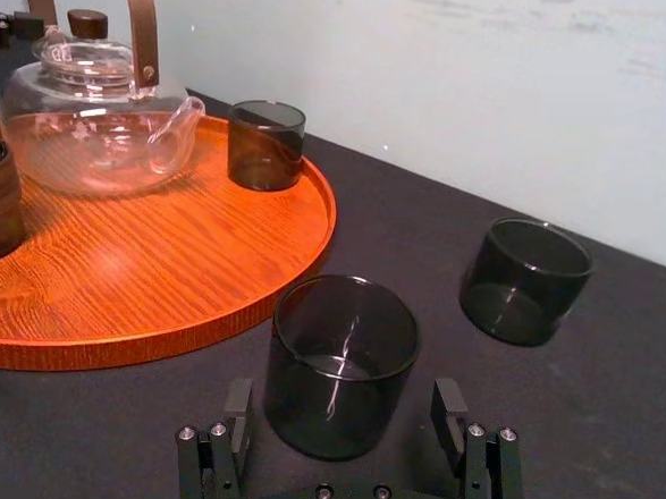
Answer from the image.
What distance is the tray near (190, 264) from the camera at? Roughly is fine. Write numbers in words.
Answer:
Thirty centimetres.
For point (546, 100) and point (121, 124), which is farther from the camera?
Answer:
Point (546, 100).
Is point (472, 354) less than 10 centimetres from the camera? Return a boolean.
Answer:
False
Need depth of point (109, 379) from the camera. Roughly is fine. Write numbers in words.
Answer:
Twenty-two centimetres.
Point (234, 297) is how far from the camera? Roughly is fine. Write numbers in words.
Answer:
Twenty-eight centimetres.
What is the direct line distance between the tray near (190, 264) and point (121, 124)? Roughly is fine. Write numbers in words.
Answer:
Twelve centimetres.
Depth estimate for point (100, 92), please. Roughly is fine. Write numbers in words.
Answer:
Thirty-one centimetres.
